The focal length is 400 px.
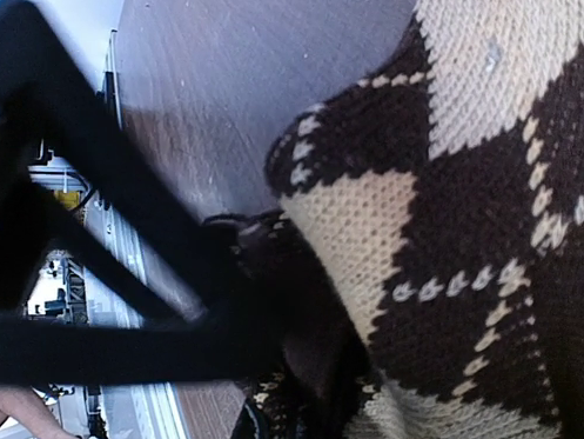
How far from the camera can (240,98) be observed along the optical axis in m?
0.135

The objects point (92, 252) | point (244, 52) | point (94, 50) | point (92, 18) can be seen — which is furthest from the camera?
point (94, 50)

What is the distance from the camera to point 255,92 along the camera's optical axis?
0.412 feet

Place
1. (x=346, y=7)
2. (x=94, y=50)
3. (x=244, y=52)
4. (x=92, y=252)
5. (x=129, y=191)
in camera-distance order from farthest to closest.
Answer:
(x=94, y=50) → (x=244, y=52) → (x=92, y=252) → (x=346, y=7) → (x=129, y=191)

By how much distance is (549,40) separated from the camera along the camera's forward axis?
0.136ft

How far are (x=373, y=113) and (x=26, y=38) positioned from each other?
5.7 cm

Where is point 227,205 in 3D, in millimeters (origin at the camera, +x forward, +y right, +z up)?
(143, -23, 5)

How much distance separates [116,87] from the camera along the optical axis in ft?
1.377

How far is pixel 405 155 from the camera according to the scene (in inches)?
2.05

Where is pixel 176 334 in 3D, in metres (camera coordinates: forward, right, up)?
(0.064, -0.019, -0.020)

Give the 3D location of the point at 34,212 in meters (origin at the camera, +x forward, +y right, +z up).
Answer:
(0.103, -0.078, 0.001)

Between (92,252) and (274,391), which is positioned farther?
(92,252)

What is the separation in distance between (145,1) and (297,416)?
358 millimetres

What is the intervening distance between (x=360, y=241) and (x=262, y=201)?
0.232 feet

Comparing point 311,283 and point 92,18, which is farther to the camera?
point 92,18

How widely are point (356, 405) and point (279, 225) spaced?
4.1cm

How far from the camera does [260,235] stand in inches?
3.44

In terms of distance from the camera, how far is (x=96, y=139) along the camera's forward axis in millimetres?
60

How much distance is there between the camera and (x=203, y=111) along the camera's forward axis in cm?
16.5

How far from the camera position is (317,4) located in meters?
0.096

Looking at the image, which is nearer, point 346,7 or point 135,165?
point 135,165
